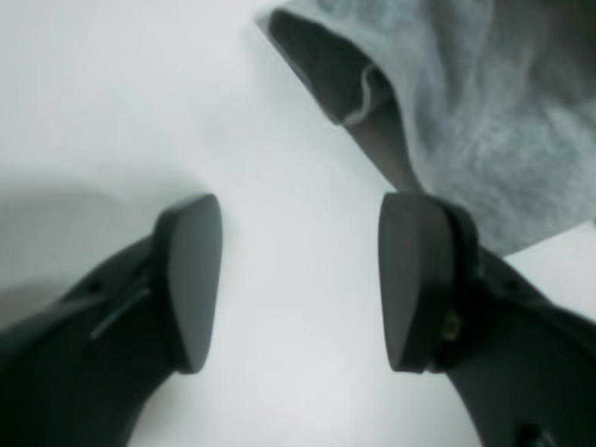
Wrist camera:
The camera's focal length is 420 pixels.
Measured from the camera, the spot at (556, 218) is 22.1 centimetres away.
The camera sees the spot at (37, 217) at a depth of 14.9 centimetres.
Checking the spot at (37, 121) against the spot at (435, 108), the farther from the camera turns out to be the spot at (435, 108).
